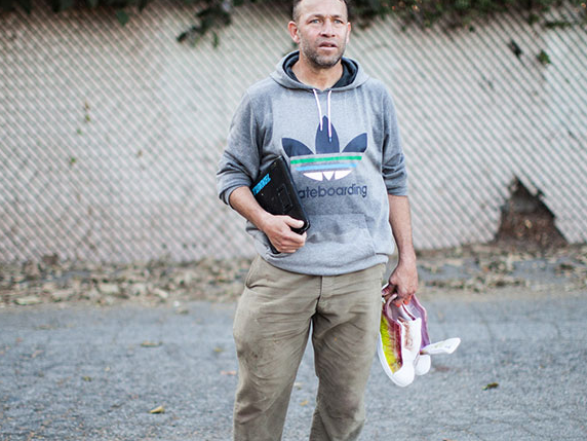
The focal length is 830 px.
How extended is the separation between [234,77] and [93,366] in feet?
11.5

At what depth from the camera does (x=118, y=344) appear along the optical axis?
5728 millimetres

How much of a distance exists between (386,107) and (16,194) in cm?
530

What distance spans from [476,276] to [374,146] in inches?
168

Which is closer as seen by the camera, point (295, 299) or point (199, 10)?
point (295, 299)

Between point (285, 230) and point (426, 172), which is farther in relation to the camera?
point (426, 172)

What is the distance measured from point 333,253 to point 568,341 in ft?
10.1

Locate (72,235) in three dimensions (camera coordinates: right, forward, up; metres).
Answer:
(-2.09, 7.82, -0.15)

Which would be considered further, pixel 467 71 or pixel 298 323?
pixel 467 71

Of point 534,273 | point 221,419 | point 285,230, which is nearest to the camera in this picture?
point 285,230

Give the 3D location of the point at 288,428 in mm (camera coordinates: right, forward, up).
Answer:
(-25, 4472, -1123)

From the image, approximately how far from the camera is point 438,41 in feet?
26.3

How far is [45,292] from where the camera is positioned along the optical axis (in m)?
6.96

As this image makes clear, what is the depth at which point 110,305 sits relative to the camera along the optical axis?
6.64 meters

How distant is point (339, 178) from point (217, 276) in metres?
4.38

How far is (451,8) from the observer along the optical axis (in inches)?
313

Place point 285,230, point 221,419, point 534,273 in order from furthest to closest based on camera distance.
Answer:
point 534,273 > point 221,419 > point 285,230

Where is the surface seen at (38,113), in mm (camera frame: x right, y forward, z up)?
(-2369, 7729, 990)

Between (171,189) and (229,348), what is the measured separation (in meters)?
2.56

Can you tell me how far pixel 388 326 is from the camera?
3593 mm

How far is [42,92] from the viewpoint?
773 centimetres

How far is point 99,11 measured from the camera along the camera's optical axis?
775cm

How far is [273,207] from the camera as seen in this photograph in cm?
318
